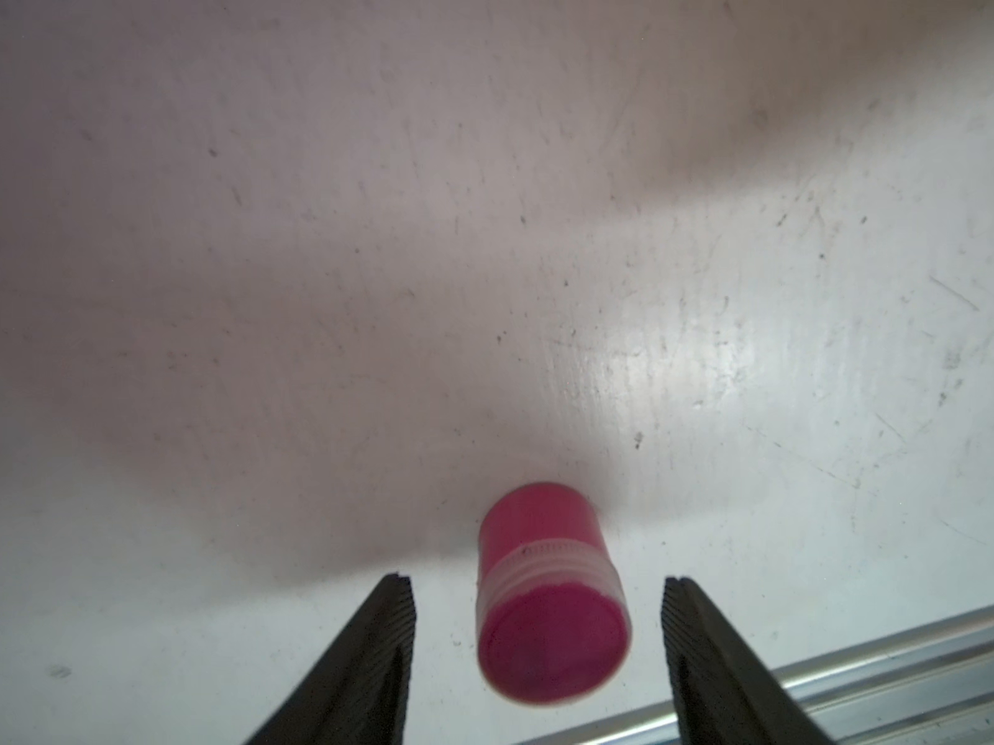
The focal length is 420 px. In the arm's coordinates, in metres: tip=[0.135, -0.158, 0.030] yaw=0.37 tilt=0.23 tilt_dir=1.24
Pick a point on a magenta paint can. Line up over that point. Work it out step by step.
Magenta paint can: pixel (550, 599)
Going straight down, the gripper lands at: (551, 601)
Error right in the picture ≈ -0.001 m
Error up in the picture ≈ 0.009 m
Picture right, in the arm's axes = (cos(yaw), sin(yaw)) = (cos(0.37), sin(0.37)) = (0.932, 0.362)
Picture up, in the arm's axes = (-sin(yaw), cos(yaw)) = (-0.362, 0.932)
Move = error right * picture right + error up * picture up = -0.001 * (0.932, 0.362) + 0.009 * (-0.362, 0.932) = (-0.004, 0.008) m
New position = tip + move = (0.135, -0.158) + (-0.004, 0.008) = (0.131, -0.150) m
Length of the move = sqrt((-0.004)^2 + 0.008^2) = 0.009 m
Lined up to begin with (within 0.02 m)? 0.009 < 0.02, so yes
